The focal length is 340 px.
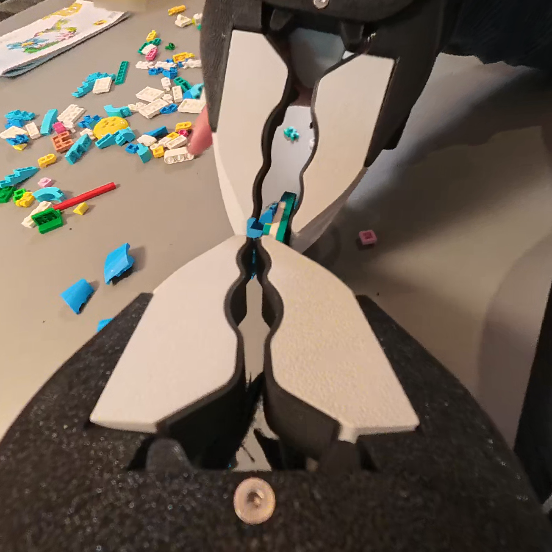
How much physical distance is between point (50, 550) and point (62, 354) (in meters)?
0.160

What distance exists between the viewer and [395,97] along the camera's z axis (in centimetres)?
13.7

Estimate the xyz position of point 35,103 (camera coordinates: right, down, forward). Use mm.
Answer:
(-256, -185, 336)

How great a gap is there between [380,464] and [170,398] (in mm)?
40

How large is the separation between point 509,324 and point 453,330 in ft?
0.086

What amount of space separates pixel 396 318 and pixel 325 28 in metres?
0.136

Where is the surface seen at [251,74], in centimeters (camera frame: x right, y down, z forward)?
(-1.1, -8.5, 13.9)

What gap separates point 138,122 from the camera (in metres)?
0.300

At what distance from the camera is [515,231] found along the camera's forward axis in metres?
0.203

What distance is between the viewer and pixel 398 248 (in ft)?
0.665

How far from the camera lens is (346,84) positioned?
13.7 centimetres

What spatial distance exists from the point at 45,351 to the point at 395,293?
192 millimetres

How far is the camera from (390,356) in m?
0.080

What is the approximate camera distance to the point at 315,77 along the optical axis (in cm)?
16.4

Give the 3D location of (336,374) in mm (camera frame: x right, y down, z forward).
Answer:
(13, 21, 75)

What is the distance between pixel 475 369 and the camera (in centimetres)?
16.3

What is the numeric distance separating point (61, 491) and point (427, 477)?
59mm

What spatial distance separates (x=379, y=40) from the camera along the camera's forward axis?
5.19 inches
